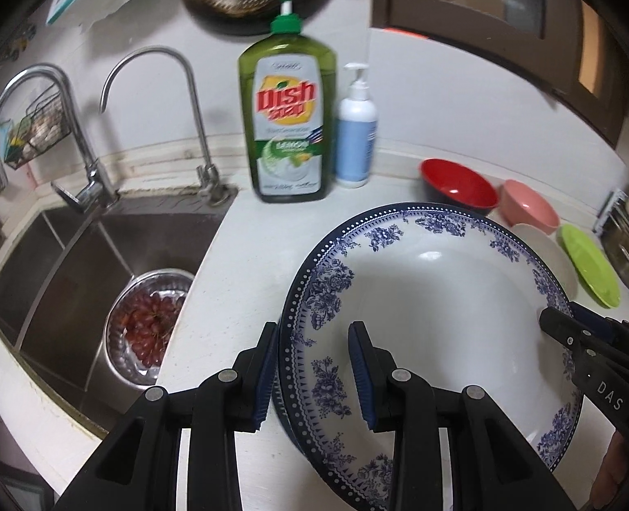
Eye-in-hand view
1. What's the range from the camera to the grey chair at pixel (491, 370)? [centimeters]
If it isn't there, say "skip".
skip
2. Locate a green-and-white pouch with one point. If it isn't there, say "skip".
skip
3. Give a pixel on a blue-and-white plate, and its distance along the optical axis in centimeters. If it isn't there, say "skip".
(432, 314), 13.4cm
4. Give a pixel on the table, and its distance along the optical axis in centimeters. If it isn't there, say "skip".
(252, 253), 27.9cm
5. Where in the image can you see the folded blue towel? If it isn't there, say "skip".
skip
